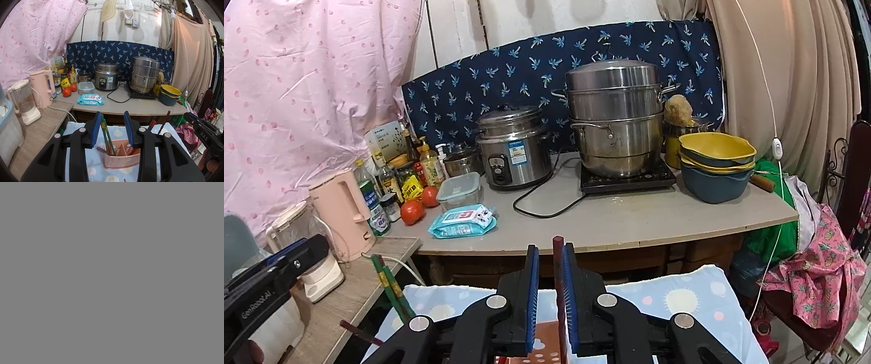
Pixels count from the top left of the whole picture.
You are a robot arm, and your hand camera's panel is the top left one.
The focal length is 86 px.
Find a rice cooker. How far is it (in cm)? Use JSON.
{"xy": [107, 81], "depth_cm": 79.1}
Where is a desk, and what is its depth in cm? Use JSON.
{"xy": [140, 108], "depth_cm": 63.3}
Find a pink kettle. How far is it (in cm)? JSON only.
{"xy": [42, 87], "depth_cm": 41.2}
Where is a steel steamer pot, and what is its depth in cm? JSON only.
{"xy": [144, 77], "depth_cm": 68.7}
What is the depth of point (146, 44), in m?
0.89
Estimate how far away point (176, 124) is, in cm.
73.0
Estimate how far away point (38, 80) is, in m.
0.38
